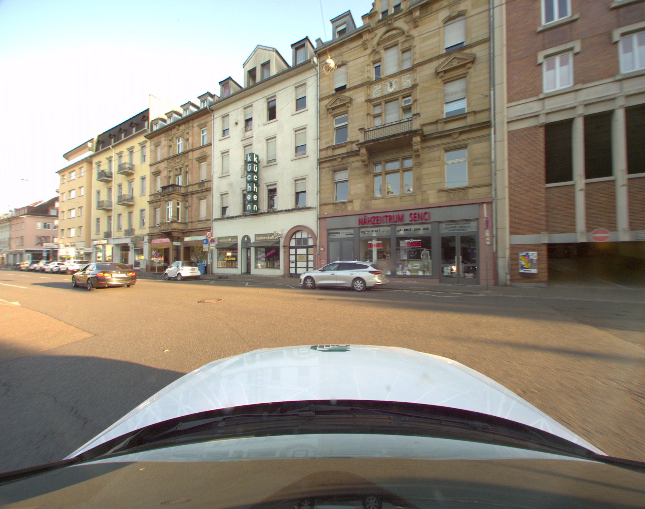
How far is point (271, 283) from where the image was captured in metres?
16.0

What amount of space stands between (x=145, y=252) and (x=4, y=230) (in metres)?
66.0

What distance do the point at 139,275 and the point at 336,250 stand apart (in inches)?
454

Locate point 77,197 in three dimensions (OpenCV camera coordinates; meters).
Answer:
(-39.82, -8.68, 38.55)

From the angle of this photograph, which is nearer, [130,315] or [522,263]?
[130,315]

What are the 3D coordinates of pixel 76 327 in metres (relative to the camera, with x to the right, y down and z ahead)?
(-5.98, 1.75, 5.77)

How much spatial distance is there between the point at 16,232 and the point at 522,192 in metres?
91.8

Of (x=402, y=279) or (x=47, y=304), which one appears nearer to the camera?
(x=47, y=304)

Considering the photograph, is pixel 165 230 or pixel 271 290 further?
pixel 165 230

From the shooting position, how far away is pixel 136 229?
97.6 feet

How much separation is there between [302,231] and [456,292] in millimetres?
11349

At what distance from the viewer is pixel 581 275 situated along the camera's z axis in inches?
534

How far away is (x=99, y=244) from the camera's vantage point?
34174 millimetres

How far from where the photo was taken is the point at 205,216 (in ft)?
77.2

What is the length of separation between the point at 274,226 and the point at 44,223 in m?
66.9

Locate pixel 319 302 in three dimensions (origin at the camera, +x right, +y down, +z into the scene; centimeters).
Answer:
(-24, 165, 811)

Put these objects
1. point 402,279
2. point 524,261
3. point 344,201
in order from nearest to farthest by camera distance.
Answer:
point 524,261 < point 402,279 < point 344,201

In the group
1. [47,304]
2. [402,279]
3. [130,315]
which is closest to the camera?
[130,315]

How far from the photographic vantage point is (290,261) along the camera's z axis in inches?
746

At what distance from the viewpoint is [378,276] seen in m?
11.4

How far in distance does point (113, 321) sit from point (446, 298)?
1031 centimetres

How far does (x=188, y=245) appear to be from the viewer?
24.7 m

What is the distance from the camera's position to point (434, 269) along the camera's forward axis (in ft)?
46.0
